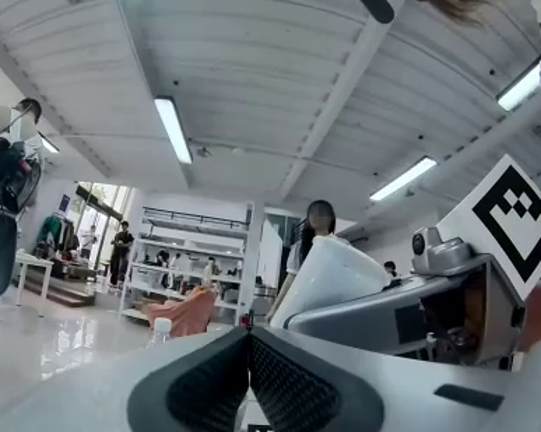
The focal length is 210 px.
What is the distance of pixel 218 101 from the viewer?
7.390 feet

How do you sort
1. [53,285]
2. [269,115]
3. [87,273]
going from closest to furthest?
[269,115]
[53,285]
[87,273]

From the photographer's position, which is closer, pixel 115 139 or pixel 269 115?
pixel 269 115

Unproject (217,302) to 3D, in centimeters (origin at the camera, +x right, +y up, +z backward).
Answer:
(-85.9, -143.6, -324.3)

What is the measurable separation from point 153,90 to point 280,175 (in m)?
2.45

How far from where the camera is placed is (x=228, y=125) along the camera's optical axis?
264.1 cm

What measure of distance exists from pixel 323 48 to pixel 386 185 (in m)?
2.00

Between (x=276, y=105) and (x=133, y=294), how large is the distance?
152.12 inches

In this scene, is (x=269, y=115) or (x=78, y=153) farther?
(x=78, y=153)

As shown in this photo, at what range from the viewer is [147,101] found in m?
2.19

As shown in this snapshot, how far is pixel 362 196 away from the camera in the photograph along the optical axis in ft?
13.62

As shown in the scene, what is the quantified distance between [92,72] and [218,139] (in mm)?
1846

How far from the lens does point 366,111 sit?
2.19 meters

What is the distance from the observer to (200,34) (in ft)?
4.85

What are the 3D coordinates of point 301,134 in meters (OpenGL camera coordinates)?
(0.420, 1.080, -2.738)

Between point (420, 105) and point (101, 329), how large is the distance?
4.84 m

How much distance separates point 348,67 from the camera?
1670 mm

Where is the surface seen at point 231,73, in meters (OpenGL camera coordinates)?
(-0.364, 1.446, -1.889)

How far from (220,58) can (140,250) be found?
330.5 cm

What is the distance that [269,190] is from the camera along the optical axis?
4404mm

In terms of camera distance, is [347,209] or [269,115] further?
[347,209]

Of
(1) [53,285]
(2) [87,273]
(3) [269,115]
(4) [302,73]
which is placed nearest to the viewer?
(4) [302,73]

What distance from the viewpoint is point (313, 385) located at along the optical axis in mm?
79
